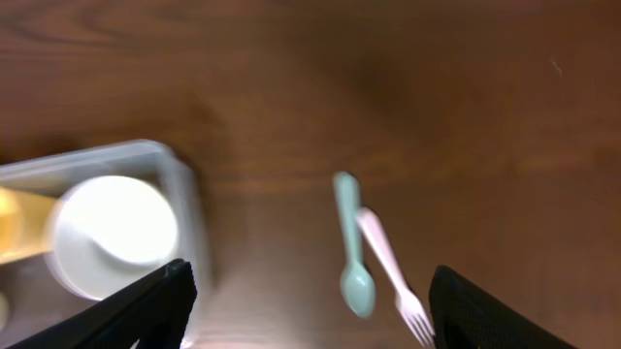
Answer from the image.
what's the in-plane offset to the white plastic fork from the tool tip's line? The in-plane displacement between the gripper axis and the white plastic fork amounts to 119 mm to the right and 224 mm down.
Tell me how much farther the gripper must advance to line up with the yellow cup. The fingertips would draw level with the yellow cup after a forward move of 178 mm.
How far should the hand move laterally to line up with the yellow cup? The horizontal offset in the image from the tool tip to the yellow cup is 266 mm to the left.
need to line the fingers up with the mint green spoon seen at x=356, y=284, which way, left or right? To bring the tool in line with the mint green spoon, nudge it right.
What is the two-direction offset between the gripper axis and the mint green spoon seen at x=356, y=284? The sideways and vertical offset from the gripper's axis to the mint green spoon seen at x=356, y=284 is 55 mm to the right and 194 mm down.
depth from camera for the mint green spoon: The mint green spoon lies at roughly 360 mm from the camera.
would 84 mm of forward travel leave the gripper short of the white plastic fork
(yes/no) Yes
